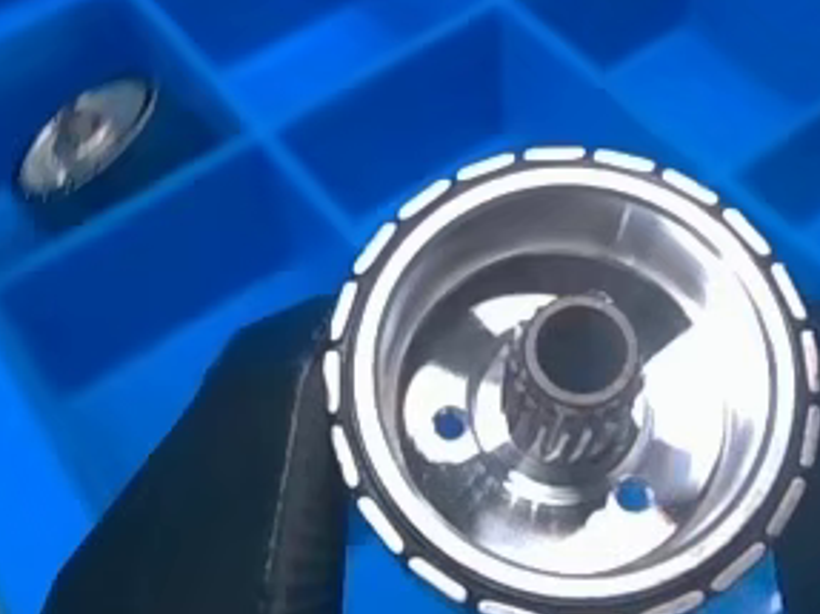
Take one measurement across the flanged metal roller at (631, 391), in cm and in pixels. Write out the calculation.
Actual size ≈ 3.6 cm
Endpoints: (327, 391), (815, 391)
Apparent size = 815 − 327 = 488 px
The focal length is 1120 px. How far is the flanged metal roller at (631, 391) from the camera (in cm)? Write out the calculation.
Distance = focal length × actual size / apparent size = 1120 × 3.6 / 488 = 8.3 cm
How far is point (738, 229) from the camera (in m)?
0.086
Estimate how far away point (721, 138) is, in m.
0.226
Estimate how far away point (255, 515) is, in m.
0.072
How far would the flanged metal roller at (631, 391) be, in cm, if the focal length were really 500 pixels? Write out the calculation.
Distance = focal length × actual size / apparent size = 500 × 3.6 / 488 = 3.7 cm
